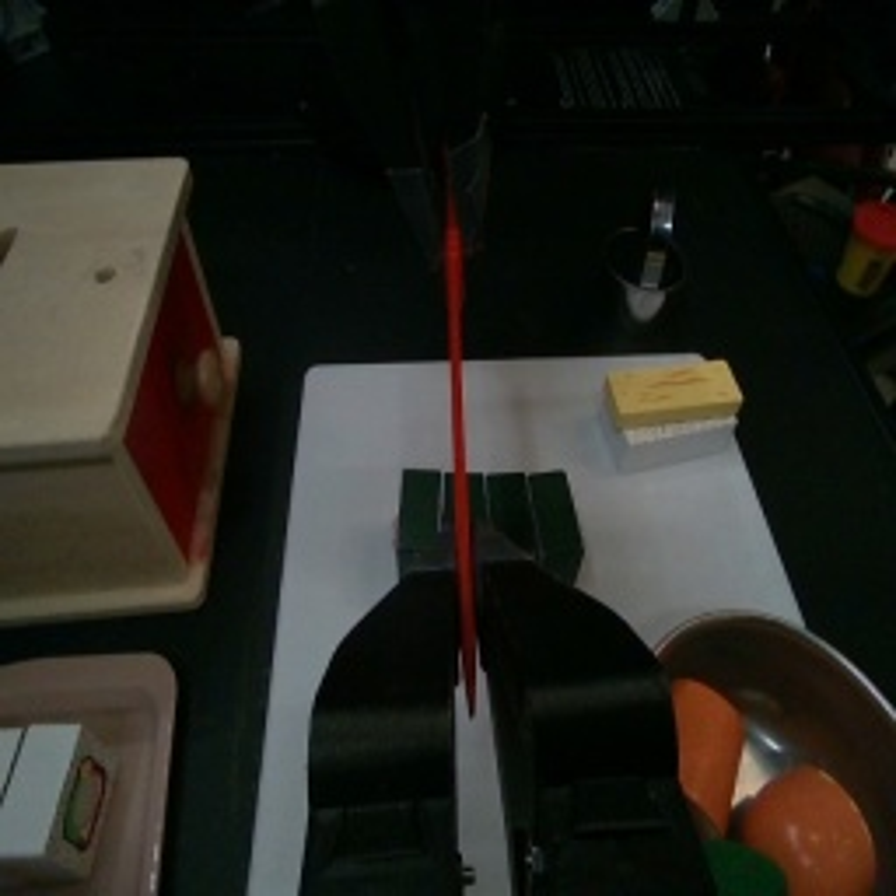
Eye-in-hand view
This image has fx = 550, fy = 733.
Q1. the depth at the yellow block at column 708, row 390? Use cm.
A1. 32 cm

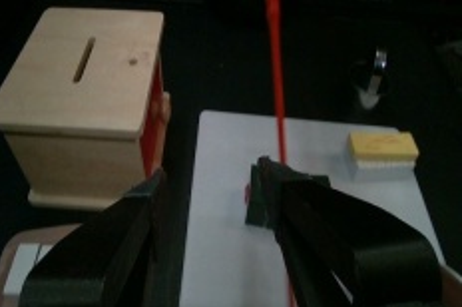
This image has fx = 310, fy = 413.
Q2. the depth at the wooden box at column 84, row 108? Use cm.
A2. 30 cm

